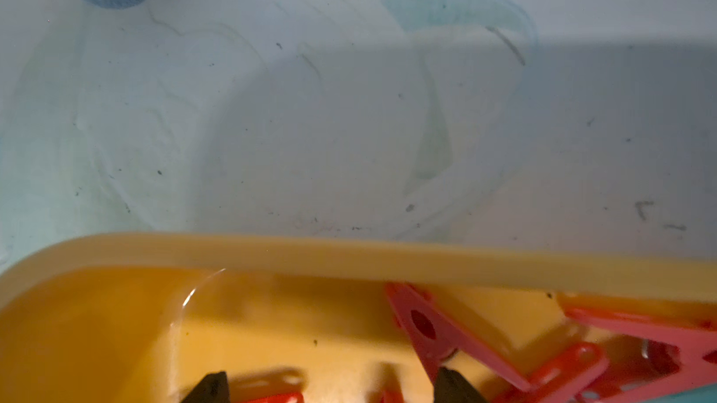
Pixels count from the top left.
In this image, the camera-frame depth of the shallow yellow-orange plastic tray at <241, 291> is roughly 119mm.
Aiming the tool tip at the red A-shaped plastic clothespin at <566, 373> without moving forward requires 81mm right and 6mm down.
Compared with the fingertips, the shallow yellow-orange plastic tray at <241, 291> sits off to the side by 36mm left.
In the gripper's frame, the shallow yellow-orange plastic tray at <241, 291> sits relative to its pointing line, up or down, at 6mm up.
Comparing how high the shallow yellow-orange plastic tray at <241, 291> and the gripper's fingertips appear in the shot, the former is higher.
